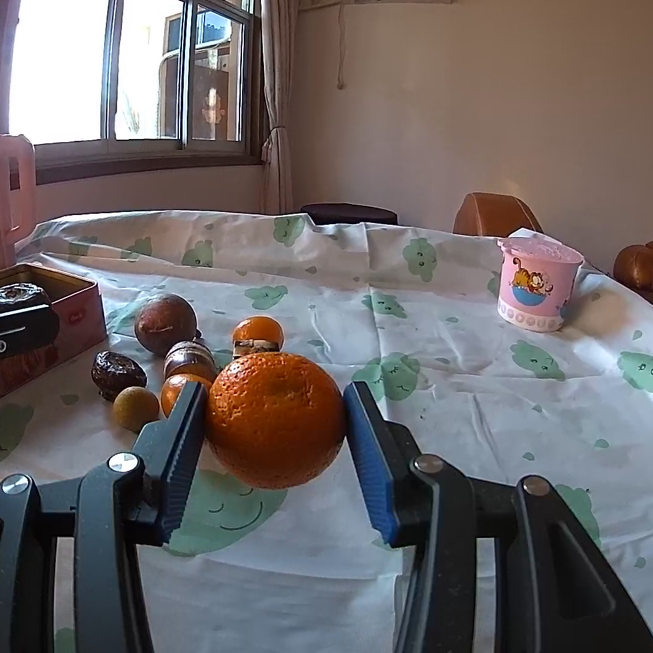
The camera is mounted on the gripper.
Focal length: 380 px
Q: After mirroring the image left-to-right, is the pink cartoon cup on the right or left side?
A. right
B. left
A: B
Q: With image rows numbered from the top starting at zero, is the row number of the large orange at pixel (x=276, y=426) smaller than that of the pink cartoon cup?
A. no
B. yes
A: A
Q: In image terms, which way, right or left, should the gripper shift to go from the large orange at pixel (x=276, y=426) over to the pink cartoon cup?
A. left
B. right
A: B
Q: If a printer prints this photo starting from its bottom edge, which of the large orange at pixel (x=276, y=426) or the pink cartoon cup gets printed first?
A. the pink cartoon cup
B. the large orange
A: B
